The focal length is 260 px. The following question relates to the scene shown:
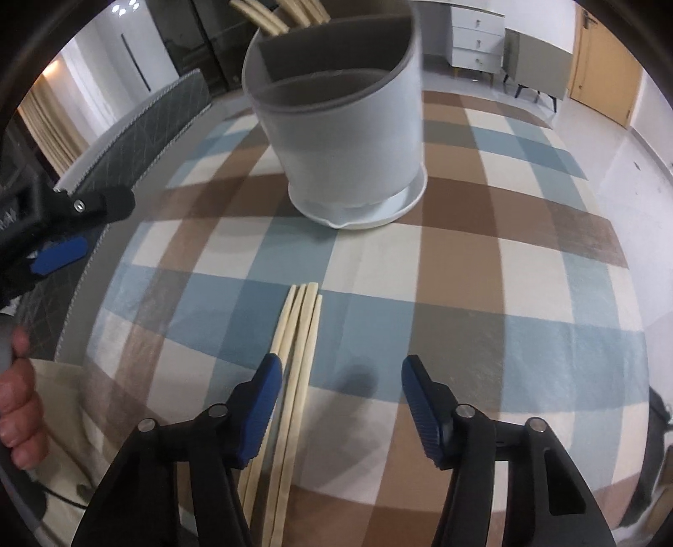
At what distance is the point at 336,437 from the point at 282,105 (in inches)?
7.54

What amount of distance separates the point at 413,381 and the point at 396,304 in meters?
0.069

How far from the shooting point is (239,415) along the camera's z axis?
0.074 m

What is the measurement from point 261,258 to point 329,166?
9.4 centimetres

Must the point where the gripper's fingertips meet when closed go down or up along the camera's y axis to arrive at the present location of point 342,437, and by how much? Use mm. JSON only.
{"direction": "down", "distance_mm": 46}

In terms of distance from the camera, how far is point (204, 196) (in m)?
0.257

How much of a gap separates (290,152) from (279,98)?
3.6 centimetres

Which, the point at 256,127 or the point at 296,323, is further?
the point at 256,127

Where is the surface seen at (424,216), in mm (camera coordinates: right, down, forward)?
(64, -59, 190)

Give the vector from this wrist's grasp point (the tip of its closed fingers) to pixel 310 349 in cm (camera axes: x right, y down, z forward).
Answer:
(-2.1, -0.2, 2.7)

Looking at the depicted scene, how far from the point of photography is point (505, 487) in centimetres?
9.7

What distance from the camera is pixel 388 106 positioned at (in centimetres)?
10.4

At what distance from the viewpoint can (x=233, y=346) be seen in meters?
0.166

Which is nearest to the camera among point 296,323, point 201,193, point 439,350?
point 439,350

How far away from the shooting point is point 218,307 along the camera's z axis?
0.183 meters

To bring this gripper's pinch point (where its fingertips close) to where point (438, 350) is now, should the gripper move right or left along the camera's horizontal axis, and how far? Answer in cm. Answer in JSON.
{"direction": "right", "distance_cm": 5.5}

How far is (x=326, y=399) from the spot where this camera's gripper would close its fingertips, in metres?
0.031

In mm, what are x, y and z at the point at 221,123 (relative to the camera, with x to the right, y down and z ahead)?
(-230, -320, 373)

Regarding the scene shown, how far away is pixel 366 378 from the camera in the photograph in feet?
0.473

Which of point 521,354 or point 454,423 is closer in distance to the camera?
point 454,423

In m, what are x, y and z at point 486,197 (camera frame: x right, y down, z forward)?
(0.125, -0.083, 0.191)

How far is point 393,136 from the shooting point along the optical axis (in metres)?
0.124

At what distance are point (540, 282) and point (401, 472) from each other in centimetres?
15.8

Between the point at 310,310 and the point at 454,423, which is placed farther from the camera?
the point at 310,310

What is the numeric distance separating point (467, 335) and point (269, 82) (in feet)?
0.699

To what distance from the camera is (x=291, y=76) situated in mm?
132

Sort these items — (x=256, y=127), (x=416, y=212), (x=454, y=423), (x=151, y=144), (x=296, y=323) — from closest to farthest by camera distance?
(x=454, y=423) → (x=296, y=323) → (x=416, y=212) → (x=256, y=127) → (x=151, y=144)
